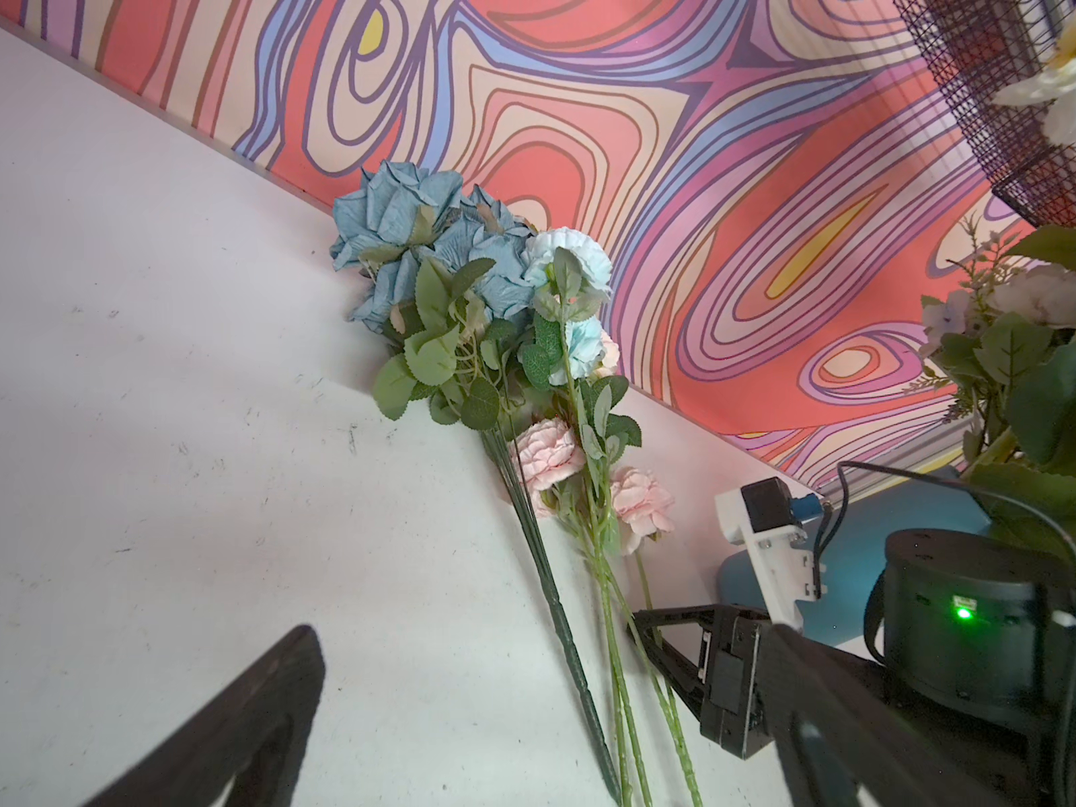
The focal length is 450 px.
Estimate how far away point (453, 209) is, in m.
0.31
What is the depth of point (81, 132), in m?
0.30
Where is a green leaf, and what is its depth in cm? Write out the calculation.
Pixel: (479, 410)
Edges: (475, 430), (485, 380)
Size in the image = √((485 − 475)² + (430 − 380)²) = 51 px
Actual size ≈ 3.4 cm
Depth = focal length × actual size ÷ size in the image = 450 × 3.4 ÷ 51 = 30.0 cm
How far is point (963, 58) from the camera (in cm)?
37.1
